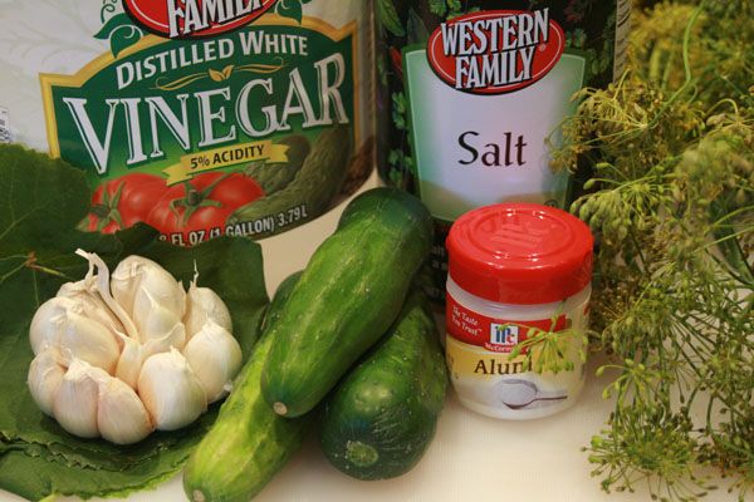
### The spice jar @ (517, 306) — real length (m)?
0.070

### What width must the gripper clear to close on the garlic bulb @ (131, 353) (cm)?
6.7

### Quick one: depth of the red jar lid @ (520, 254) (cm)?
55.3

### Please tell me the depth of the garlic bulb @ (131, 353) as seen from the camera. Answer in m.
0.557

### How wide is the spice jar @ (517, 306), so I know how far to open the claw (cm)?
4.6

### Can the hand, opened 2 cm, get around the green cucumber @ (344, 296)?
No

